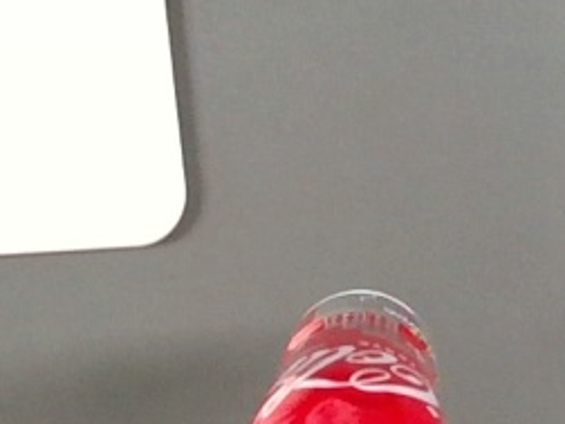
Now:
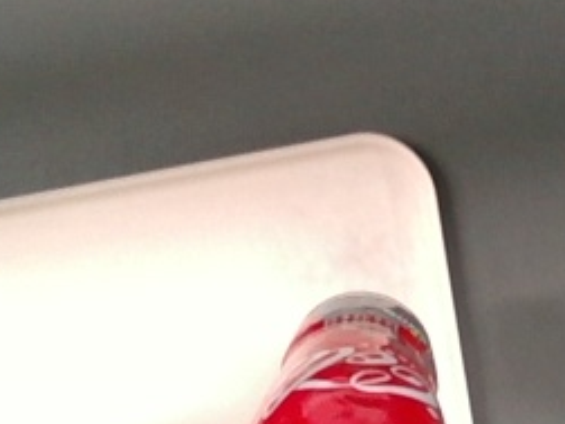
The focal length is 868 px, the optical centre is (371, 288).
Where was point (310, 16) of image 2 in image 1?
out of view
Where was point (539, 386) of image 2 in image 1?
[226, 24]
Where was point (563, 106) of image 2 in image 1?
out of view
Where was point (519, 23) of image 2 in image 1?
out of view
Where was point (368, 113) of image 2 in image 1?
out of view
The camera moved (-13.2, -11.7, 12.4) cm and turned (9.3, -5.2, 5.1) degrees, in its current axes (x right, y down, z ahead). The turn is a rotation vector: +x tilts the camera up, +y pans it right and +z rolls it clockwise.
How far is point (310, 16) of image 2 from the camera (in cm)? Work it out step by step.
Match in image 1: out of view, so can't triangulate
Depth by eye ≈ 42.6 cm
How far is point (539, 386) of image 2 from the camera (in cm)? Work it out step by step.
Match in image 1: (226, 24)
Lens distortion: small
With the camera's turn undone = (226, 24) rotated by (-9.3, 5.2, -5.1) degrees = (294, 184)
Shift in x = 294 - 539 = -245 px
Pixels from centre = 294 - 371 = -77 px
Depth = (focal length · move right - pixels from centre · move ahead) / shift = (868 · (-13.2) - (-77) · 12.4) / (-245) = (-11457.6 - (-954.8)) / (-245) = -10502.8 / (-245) = 42.9 cm
